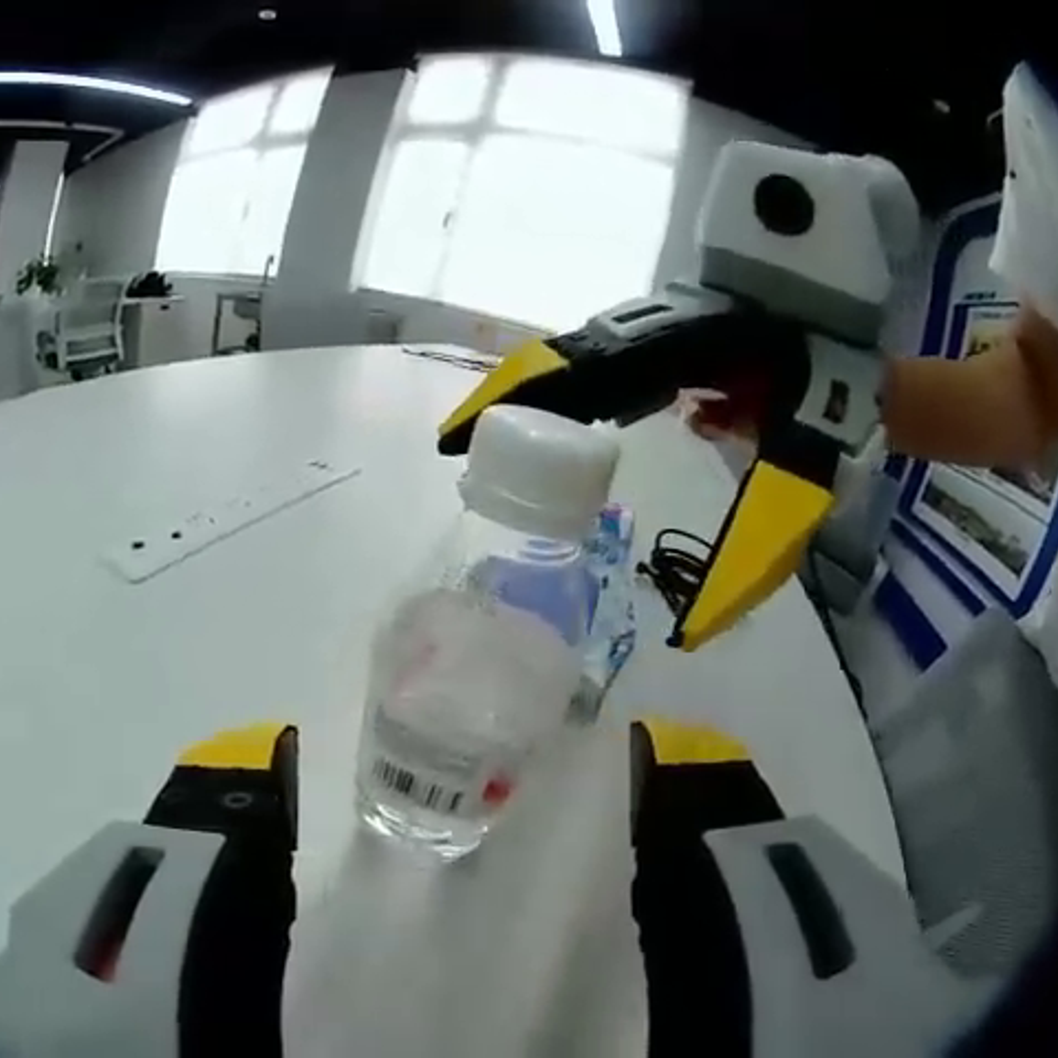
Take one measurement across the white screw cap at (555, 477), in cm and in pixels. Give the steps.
Physical size ≈ 3.1 cm
Edge pixels: (468, 455), (607, 491)
Size in the image = √((607 - 468)² + (491 - 455)²) = 144 px
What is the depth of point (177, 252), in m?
3.043
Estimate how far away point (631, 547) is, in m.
0.485
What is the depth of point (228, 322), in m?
2.717
